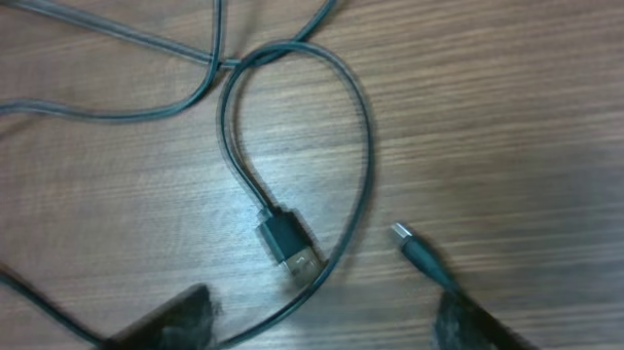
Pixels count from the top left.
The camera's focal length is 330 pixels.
The small connector seen at 286,236 lies roughly 0.04 m from the fingertips.
